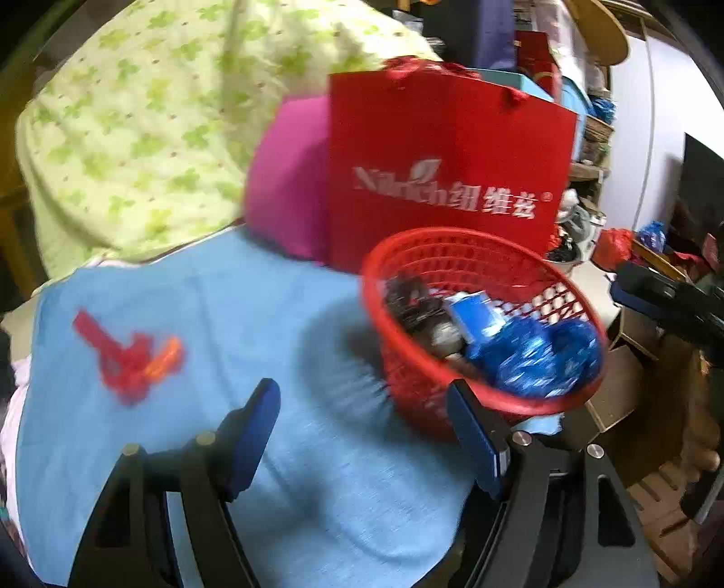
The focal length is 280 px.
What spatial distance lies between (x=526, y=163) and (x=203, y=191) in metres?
0.89

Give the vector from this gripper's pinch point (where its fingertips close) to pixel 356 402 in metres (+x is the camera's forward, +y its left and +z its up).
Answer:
(0.156, 0.005, -0.066)

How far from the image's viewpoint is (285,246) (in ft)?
1.70

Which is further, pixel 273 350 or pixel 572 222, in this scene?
pixel 572 222

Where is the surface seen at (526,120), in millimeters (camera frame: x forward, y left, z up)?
(225, -194, 221)

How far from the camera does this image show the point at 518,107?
215 mm

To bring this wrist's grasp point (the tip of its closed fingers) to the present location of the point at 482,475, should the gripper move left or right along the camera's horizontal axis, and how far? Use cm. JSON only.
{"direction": "right", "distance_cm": 4.1}

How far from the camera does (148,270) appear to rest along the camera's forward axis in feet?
1.74

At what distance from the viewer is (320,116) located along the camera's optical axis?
43.4 cm

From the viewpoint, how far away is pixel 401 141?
287 millimetres

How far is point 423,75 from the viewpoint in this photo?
215 mm

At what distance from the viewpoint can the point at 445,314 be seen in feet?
0.82

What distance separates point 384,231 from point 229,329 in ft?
0.87

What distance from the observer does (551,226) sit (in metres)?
0.32

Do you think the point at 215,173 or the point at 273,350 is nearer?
the point at 273,350

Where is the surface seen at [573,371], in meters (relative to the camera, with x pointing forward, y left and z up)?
(0.126, -0.126, -0.037)

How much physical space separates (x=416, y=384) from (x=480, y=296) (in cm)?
11.0

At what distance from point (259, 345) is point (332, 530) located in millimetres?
244

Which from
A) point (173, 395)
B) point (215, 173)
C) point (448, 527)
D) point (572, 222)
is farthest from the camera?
point (572, 222)

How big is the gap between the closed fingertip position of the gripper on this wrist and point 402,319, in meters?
0.14

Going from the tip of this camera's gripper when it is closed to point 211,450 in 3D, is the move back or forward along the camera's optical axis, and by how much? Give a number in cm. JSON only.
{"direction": "back", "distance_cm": 6.0}

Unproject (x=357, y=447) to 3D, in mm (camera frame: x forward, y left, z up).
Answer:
(249, 4, -135)

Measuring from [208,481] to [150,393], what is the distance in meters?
0.33

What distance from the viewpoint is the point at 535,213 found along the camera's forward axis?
31.1 cm

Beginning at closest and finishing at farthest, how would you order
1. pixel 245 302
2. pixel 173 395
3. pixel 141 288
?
pixel 173 395 < pixel 245 302 < pixel 141 288

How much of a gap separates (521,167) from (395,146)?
0.526 ft

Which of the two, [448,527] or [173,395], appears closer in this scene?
[448,527]
